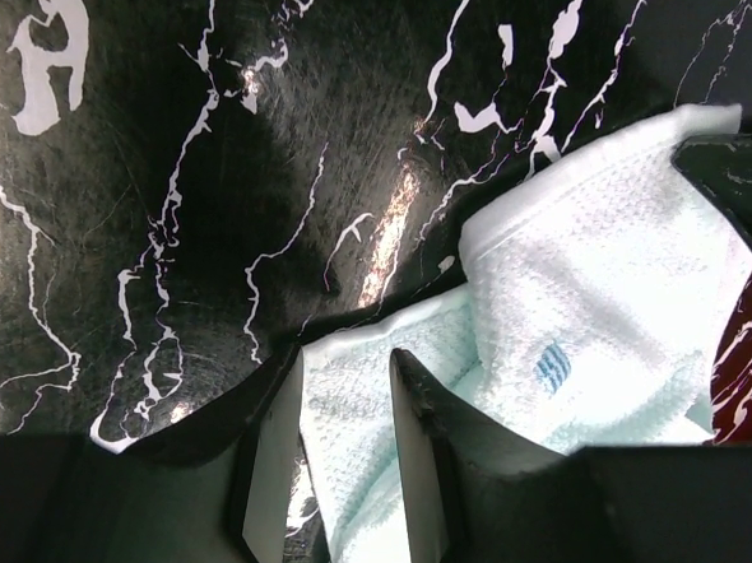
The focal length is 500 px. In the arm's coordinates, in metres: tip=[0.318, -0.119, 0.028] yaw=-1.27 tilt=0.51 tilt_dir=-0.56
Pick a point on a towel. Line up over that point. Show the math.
Towel: at (578, 335)
Where the gripper would land: (328, 336)
Error right in the image ≈ 0.090 m
Error up in the image ≈ -0.010 m
Image right, in the arm's axes = (cos(yaw), sin(yaw)) = (cos(-1.27), sin(-1.27)) = (0.296, -0.955)
Image up, in the arm's axes = (-sin(yaw), cos(yaw)) = (0.955, 0.296)
Move = error right × image right + error up × image up = 0.090 × (0.296, -0.955) + (-0.010) × (0.955, 0.296) = (0.017, -0.089) m
New position = tip + move = (0.318, -0.119) + (0.017, -0.089) = (0.335, -0.208) m
Distance to move = √(0.017² + (-0.089)²) = 0.091 m
Lined up already (within 0.02 m)? 0.091 ≥ 0.02, so no
